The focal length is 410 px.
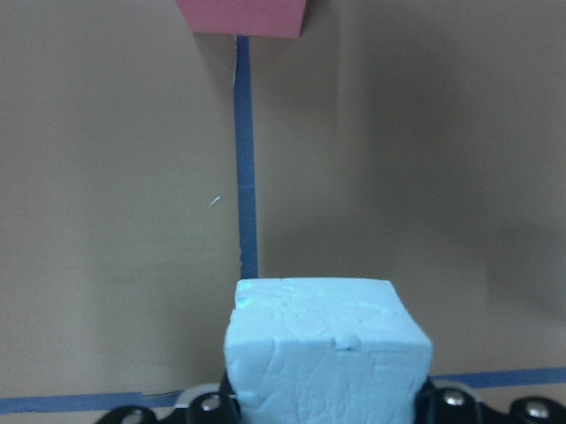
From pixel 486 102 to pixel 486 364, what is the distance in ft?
0.53

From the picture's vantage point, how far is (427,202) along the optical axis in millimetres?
245

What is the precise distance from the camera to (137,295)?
241 millimetres

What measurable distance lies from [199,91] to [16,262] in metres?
0.14

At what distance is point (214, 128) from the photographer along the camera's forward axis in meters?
0.24

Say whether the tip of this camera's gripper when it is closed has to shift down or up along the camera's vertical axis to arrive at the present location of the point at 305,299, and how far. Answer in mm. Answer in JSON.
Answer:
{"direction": "up", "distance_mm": 28}

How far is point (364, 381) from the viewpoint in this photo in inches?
4.54

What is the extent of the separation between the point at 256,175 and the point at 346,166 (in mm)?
53

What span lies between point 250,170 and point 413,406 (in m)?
0.16

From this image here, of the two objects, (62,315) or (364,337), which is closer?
(364,337)

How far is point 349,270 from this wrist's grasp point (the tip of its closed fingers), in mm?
93

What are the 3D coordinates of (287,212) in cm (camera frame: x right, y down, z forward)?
(0.1, -0.1, 24.2)

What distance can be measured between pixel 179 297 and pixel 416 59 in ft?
0.65

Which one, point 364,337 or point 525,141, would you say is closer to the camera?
point 364,337

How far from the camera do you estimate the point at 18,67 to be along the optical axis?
9.00 inches

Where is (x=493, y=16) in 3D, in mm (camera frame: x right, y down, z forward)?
(122, -115, 239)

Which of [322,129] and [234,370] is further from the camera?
[322,129]

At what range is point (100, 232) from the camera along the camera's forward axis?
0.24m

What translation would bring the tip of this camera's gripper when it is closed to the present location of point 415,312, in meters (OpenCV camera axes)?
(0.067, 0.003, 0.089)

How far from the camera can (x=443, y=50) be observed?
0.784 ft

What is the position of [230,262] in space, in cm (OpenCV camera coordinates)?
(-3.3, 2.9, 24.3)

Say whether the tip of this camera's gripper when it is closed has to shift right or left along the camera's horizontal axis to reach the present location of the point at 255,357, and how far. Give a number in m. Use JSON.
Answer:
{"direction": "left", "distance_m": 0.021}

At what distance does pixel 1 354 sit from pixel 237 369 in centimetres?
20.2

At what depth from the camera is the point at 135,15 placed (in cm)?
22.9

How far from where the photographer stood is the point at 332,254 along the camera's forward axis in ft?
0.80
